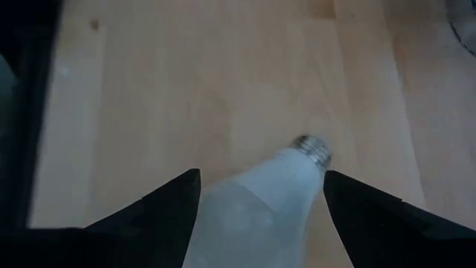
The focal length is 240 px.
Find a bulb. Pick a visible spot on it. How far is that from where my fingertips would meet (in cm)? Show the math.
Where the fingertips would meet: at (263, 176), depth ~ 10.9 cm
Bulb: at (247, 243), depth ~ 13.1 cm
Ahead = object depth - fingertip depth = 13.1 - 10.9 = 2.2 cm
Right of the fingertips ~ -0.7 cm
Down from the fingertips ~ 4.0 cm
Distance = sqrt(ahead**2 + right**2 + down**2) = sqrt(2.2**2 + (-0.7)**2 + 4.0**2) = 4.6 cm
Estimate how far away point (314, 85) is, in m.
0.170
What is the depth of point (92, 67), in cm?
15.8
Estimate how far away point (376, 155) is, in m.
0.162
